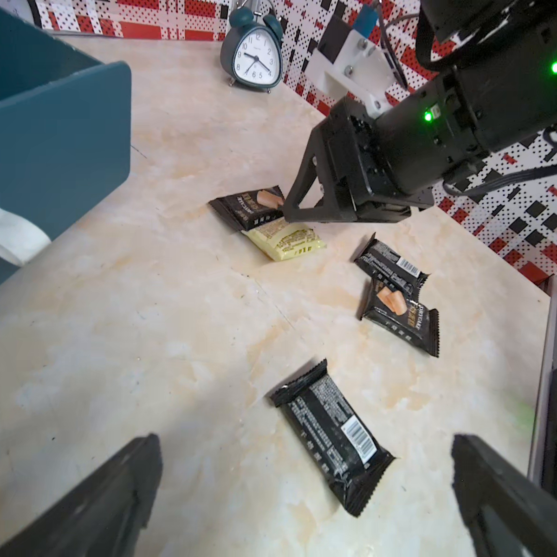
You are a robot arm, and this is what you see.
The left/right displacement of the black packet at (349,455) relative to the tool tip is 3 centimeters to the right.
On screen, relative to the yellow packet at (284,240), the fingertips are lower.
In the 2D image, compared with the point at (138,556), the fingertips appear higher.
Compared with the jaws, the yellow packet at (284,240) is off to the left.
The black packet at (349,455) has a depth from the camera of 21 centimeters.
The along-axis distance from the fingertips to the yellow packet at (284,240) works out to 21 centimeters.
